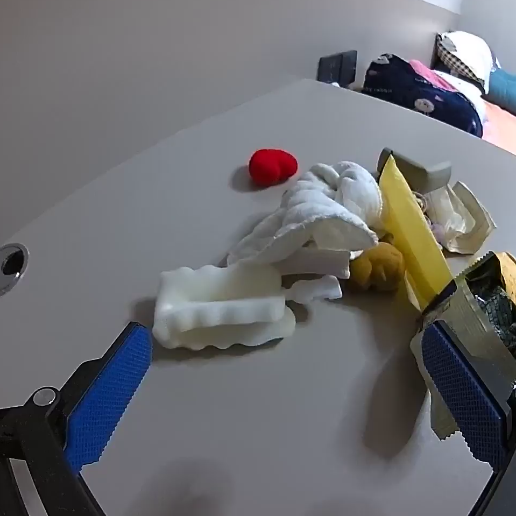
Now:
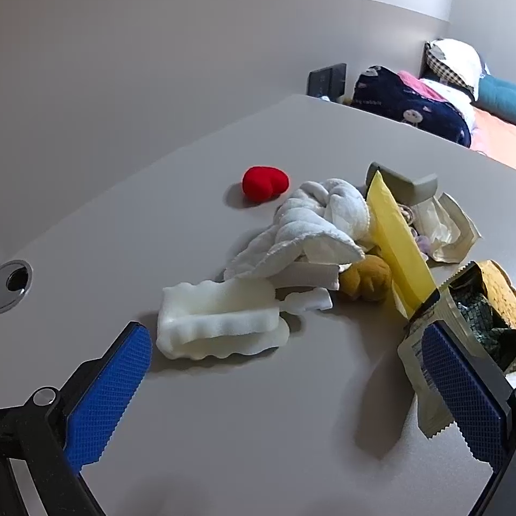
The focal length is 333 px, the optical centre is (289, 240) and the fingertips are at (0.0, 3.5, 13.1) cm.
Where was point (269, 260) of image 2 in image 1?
[276, 244]
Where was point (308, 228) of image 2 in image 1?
[318, 210]
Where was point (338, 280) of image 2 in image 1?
[349, 268]
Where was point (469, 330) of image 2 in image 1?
[488, 324]
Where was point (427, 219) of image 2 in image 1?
[441, 207]
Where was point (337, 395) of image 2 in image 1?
[345, 390]
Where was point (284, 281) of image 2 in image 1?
[291, 267]
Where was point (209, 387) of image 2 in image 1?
[211, 378]
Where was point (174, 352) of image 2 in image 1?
[172, 341]
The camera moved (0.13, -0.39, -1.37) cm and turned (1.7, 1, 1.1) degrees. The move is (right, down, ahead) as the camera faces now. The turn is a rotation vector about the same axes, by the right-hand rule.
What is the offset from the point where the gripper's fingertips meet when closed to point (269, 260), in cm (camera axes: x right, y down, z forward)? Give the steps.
In image 1: (276, 244)
Lens distortion: small
Corrected for the turn = (276, 244) rotated by (-1.7, -1, -1.1) degrees = (270, 254)
Shift in y = 254 - 260 = -6 px, too small to triangulate
Depth by eye ≈ 19.5 cm
Right of the camera = (x - centre x) · depth / focal length = (269 - 289) · 19.5 / 333 = -1.2 cm
Down from the camera = (y - centre y) · depth / focal length = (260 - 240) · 19.5 / 333 = 1.2 cm
From the fingertips = (right, down, depth) - fingertips = (-1.2, 1.2, 19.5) - (0.0, 3.5, 13.1) = (-1.2, -2.3, 6.4) cm
If I closed now, would that point be between the fingertips? no
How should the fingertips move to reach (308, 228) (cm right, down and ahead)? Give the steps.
In image 1: (318, 210)
Lens distortion: small
Corrected for the turn = (318, 210) rotated by (-1.7, -1, -1.1) degrees = (312, 219)
Shift in y = 219 - 228 = -9 px, too small to triangulate
Depth by eye ≈ 19.1 cm
Right of the camera = (x - centre x) · depth / focal length = (308 - 289) · 19.1 / 333 = 1.1 cm
Down from the camera = (y - centre y) · depth / focal length = (228 - 240) · 19.1 / 333 = -0.7 cm
From the fingertips = (right, down, depth) - fingertips = (1.1, -0.7, 19.1) - (0.0, 3.5, 13.1) = (1.1, -4.2, 6.0) cm
If I closed now, would that point be between the fingertips? no
